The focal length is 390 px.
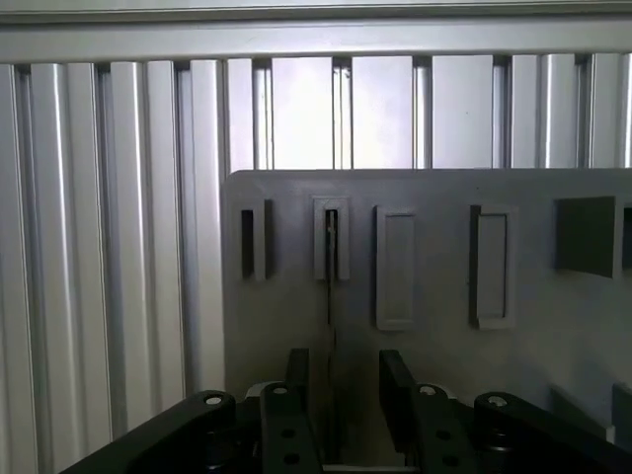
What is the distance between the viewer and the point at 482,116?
19.2cm

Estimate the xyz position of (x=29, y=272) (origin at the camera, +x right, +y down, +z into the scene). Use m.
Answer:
(-0.148, 0.016, 0.198)

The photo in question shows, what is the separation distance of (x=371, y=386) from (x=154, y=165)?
6.11 inches

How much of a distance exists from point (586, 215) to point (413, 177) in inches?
2.96

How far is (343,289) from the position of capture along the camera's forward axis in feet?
0.623

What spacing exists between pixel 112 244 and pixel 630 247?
25.6 cm

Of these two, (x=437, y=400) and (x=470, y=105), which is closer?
(x=437, y=400)

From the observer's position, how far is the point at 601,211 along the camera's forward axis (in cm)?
15.6

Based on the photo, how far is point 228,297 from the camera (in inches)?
7.62

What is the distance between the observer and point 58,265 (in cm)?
19.7

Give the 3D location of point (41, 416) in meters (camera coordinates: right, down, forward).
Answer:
(-0.143, 0.092, 0.202)

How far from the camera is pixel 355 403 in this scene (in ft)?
0.634

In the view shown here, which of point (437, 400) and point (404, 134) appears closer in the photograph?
point (437, 400)

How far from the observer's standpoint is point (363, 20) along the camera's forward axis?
0.631 feet

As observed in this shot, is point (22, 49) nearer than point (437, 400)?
No

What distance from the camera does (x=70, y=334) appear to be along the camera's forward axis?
0.652 feet

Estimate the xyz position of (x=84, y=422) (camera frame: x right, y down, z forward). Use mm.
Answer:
(-121, 95, 201)

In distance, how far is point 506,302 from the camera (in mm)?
180

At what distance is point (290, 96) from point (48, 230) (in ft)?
0.462

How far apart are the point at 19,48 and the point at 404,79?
7.59 inches

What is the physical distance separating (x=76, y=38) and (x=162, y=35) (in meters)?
0.043
